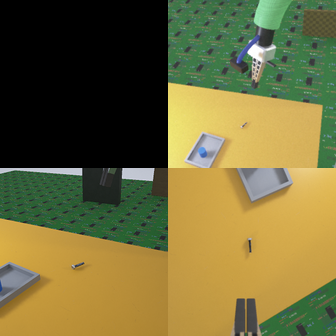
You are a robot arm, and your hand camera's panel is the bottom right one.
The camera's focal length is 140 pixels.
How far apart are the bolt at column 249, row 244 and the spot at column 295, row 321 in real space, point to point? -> 1027mm
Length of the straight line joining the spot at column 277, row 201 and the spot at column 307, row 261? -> It comes to 151mm.
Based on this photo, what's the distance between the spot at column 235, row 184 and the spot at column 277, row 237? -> Roughly 151mm.
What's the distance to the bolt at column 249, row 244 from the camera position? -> Its depth is about 302mm.
